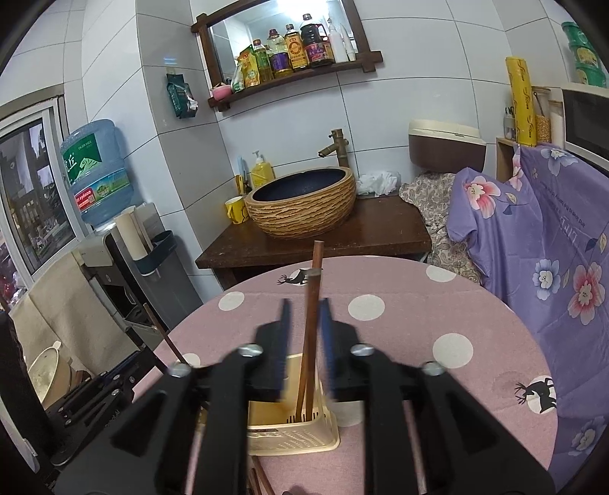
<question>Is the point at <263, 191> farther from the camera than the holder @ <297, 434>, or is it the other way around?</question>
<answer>the point at <263, 191></answer>
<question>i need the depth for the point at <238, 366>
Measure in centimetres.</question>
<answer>6.7 cm</answer>
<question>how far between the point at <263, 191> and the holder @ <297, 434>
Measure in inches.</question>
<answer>32.1 in</answer>
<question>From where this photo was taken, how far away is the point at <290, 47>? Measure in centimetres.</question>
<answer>65.4 cm</answer>
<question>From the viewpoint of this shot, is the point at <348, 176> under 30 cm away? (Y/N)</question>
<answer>N</answer>
